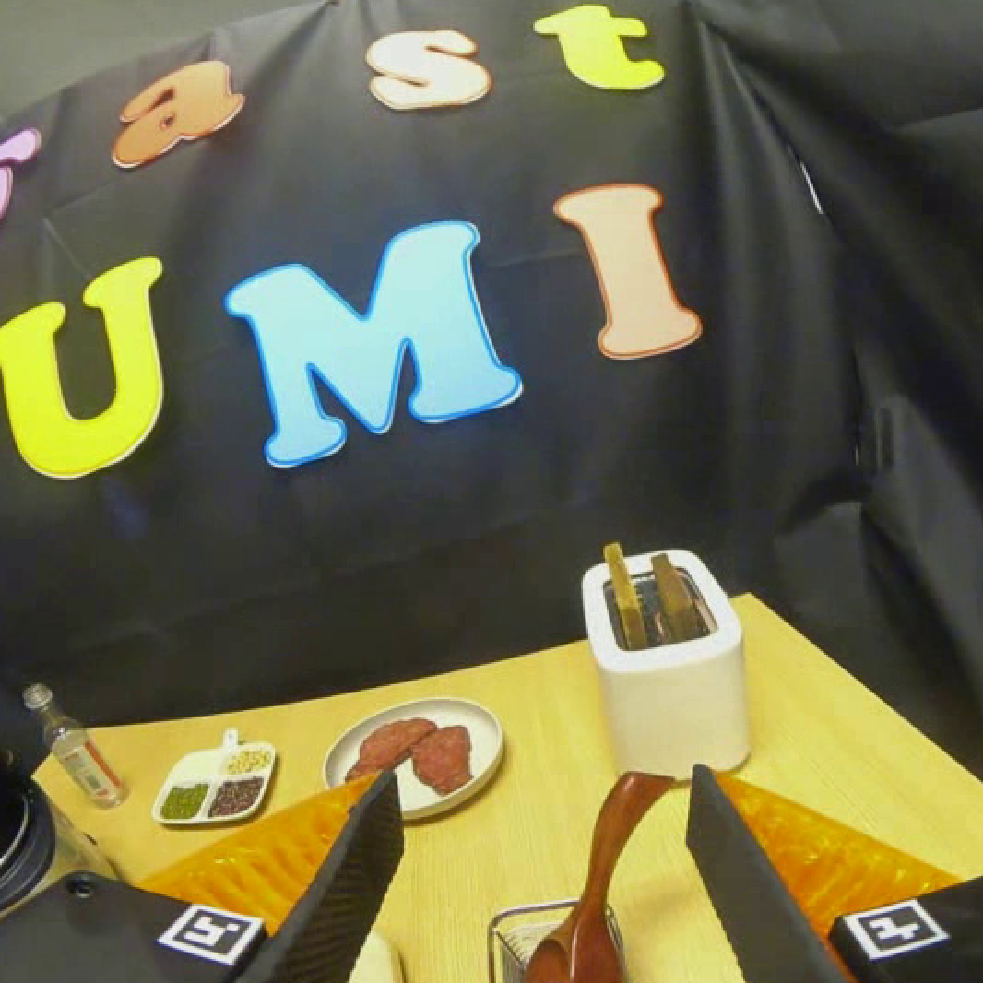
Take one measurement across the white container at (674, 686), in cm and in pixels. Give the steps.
Real size ≈ 11.4 cm
Edges: (599, 680), (742, 652)
Apparent size = √((742 - 599)² + (680 - 652)²) = 146 px
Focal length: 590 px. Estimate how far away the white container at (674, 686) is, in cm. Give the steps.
Depth = focal length · real size / apparent size = 590 · 11.4 / 146 = 46.1 cm
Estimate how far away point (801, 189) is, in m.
0.76
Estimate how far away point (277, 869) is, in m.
0.09
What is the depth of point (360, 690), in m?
0.78
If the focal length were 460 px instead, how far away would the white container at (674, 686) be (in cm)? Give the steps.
Depth = focal length · real size / apparent size = 460 · 11.4 / 146 = 35.9 cm
